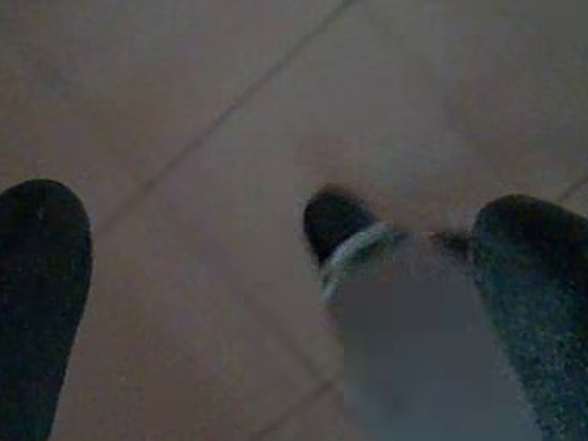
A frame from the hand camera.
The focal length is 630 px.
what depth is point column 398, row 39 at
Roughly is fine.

0.63 m

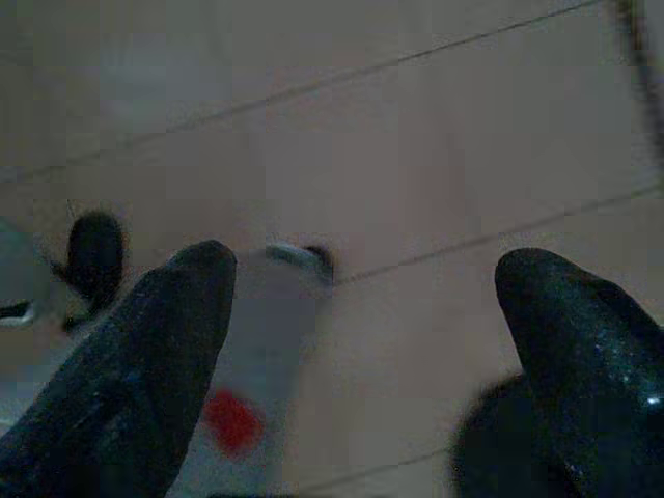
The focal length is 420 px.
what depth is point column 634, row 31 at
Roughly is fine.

0.61 m

